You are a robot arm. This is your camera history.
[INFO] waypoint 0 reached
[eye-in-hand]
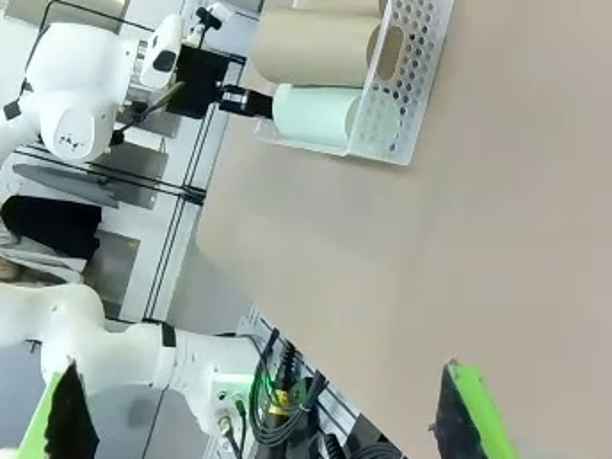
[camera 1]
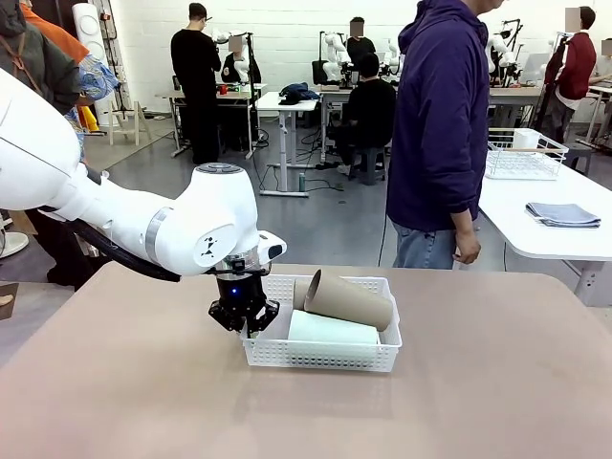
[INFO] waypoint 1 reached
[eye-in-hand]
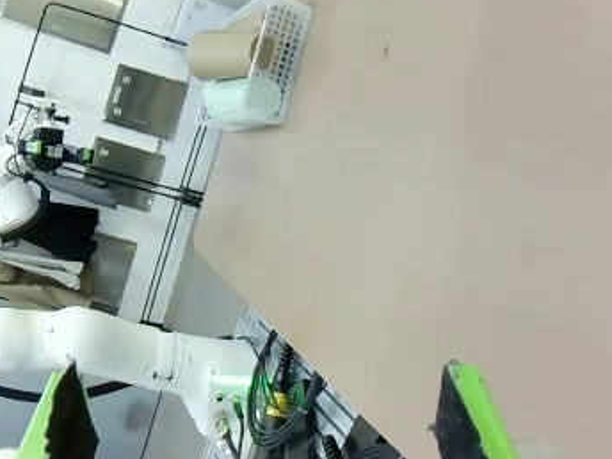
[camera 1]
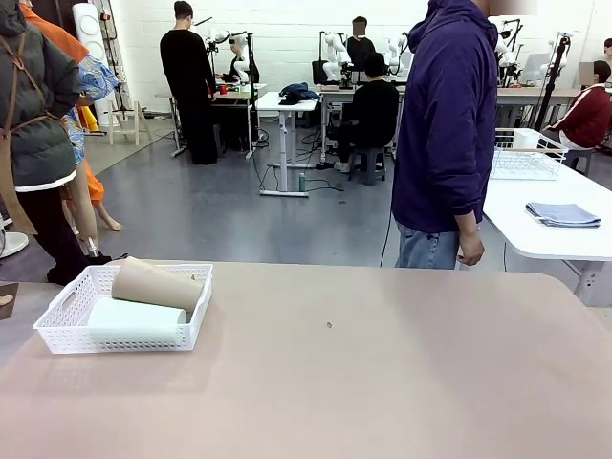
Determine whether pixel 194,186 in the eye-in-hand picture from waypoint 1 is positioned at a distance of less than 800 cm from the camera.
yes
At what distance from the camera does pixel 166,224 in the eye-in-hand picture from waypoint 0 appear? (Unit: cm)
about 425.3 cm
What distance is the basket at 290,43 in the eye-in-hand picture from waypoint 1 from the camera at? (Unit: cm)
about 95.6 cm
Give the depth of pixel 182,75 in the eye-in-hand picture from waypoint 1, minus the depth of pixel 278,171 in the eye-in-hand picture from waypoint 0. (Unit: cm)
324.1 cm
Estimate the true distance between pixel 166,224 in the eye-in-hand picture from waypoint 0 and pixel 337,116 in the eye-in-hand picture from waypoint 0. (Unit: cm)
about 375.7 cm
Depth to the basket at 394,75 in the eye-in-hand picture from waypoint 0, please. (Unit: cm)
about 58.6 cm
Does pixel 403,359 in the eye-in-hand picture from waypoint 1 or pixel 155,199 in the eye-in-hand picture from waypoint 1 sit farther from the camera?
pixel 155,199 in the eye-in-hand picture from waypoint 1
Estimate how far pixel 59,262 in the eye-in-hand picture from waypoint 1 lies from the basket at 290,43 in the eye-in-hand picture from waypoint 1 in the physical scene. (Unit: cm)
about 321.8 cm
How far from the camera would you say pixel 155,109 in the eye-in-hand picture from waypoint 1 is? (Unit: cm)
about 411.8 cm
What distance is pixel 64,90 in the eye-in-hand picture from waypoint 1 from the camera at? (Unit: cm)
about 392.8 cm
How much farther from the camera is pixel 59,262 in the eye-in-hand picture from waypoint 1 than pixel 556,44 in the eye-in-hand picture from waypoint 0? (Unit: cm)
330.8 cm
